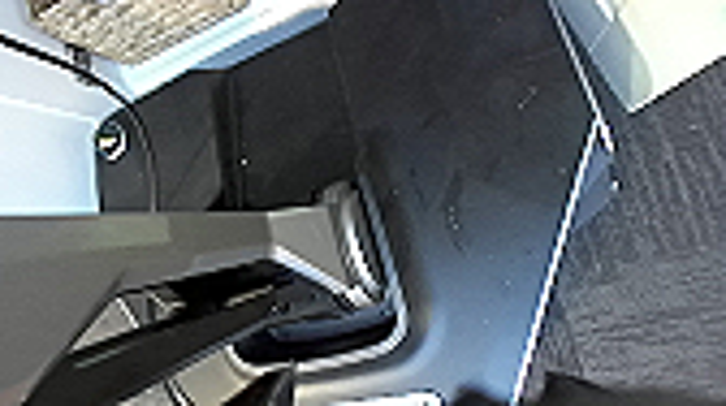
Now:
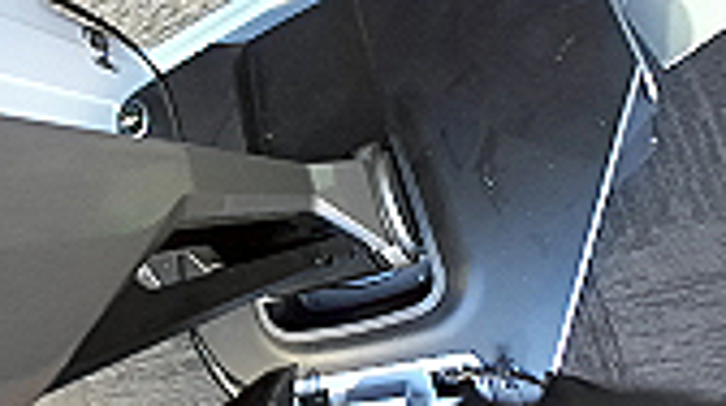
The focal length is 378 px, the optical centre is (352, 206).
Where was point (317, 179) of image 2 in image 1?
[276, 226]
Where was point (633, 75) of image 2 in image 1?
[590, 129]
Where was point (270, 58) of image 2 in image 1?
[249, 86]
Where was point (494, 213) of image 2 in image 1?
[458, 254]
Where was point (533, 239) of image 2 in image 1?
[494, 282]
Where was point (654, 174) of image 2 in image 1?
[620, 212]
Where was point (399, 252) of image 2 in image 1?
[360, 292]
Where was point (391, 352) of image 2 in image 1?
[355, 389]
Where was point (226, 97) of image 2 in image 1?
[203, 124]
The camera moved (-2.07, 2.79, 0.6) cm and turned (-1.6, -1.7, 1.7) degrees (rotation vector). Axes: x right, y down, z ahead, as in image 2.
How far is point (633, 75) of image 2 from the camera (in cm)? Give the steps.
In image 1: (590, 129)
Lens distortion: small
Without the rotation = (590, 129) rotated by (1.6, 1.7, -1.7) degrees = (605, 109)
Shift in y = 109 - 75 = 34 px
Pixels from centre = 109 - 206 = -97 px
Depth = (focal length * move down - pixels from centre * move ahead) / shift = (378 * 2.79 - (-97) * 0.6) / 34 = (1054.62 - (-58.2)) / 34 = 1112.82 / 34 = 32.7 cm
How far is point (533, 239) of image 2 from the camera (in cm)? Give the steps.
In image 1: (494, 282)
Lens distortion: small
Without the rotation = (494, 282) rotated by (1.6, 1.7, -1.7) degrees = (508, 267)
Shift in y = 267 - 239 = 28 px
Pixels from centre = 267 - 206 = 61 px
Depth = (focal length * move down - pixels from centre * move ahead) / shift = (378 * 2.79 - 61 * 0.6) / 28 = (1054.62 - 36.6) / 28 = 1018.02 / 28 = 36.4 cm
